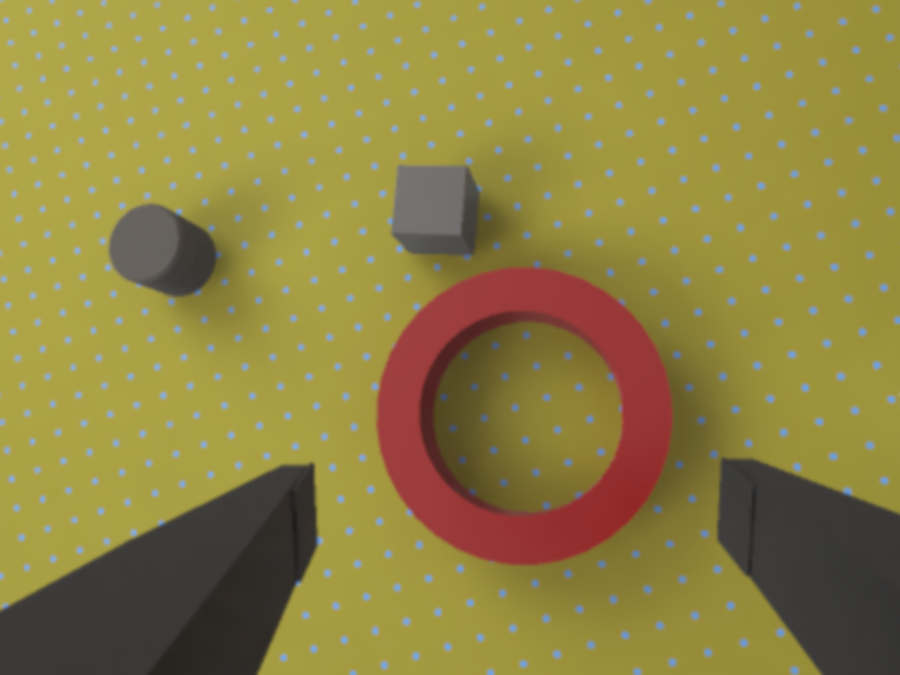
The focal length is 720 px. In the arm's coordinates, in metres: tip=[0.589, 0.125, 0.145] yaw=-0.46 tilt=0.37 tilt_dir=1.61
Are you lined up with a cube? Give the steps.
Cube: at (435, 210)
Going straight down, the gripper lands at: (560, 479)
Error right in the picture ≈ -0.043 m
Error up in the picture ≈ 0.103 m
Picture right, in the arm's axes = (cos(yaw), sin(yaw)) = (cos(-0.46), sin(-0.46)) = (0.896, -0.444)
Picture up, in the arm's axes = (-sin(yaw), cos(yaw)) = (0.444, 0.896)
Move = error right × picture right + error up × picture up = -0.043 × (0.896, -0.444) + 0.103 × (0.444, 0.896) = (0.007, 0.111) m
Goal = tip + move = (0.589, 0.125) + (0.007, 0.111) = (0.596, 0.236) m
Distance to move = √(0.007² + 0.111²) = 0.111 m
Lined up (within 0.02 m)? 0.111 ≥ 0.02, so no
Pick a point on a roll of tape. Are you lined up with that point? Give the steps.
Roll of tape: at (423, 381)
Going straight down, the gripper lands at: (560, 479)
Error right in the picture ≈ -0.049 m
Error up in the picture ≈ 0.038 m
Picture right, in the arm's axes = (cos(yaw), sin(yaw)) = (cos(-0.46), sin(-0.46)) = (0.896, -0.444)
Picture up, in the arm's axes = (-sin(yaw), cos(yaw)) = (0.444, 0.896)
Move = error right × picture right + error up × picture up = -0.049 × (0.896, -0.444) + 0.038 × (0.444, 0.896) = (-0.027, 0.056) m
Goal = tip + move = (0.589, 0.125) + (-0.027, 0.056) = (0.562, 0.181) m
Distance to move = √((-0.027)² + 0.056²) = 0.062 m
Lined up (within 0.02 m)? 0.062 ≥ 0.02, so no
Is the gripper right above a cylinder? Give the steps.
Cylinder: at (161, 251)
Going straight down, the gripper lands at: (560, 479)
Error right in the picture ≈ -0.160 m
Error up in the picture ≈ 0.095 m
Picture right, in the arm's axes = (cos(yaw), sin(yaw)) = (cos(-0.46), sin(-0.46)) = (0.896, -0.444)
Picture up, in the arm's axes = (-sin(yaw), cos(yaw)) = (0.444, 0.896)
Move = error right × picture right + error up × picture up = -0.160 × (0.896, -0.444) + 0.095 × (0.444, 0.896) = (-0.101, 0.156) m
Goal = tip + move = (0.589, 0.125) + (-0.101, 0.156) = (0.488, 0.281) m
Distance to move = √((-0.101)² + 0.156²) = 0.186 m
Lined up (within 0.02 m)? 0.186 ≥ 0.02, so no
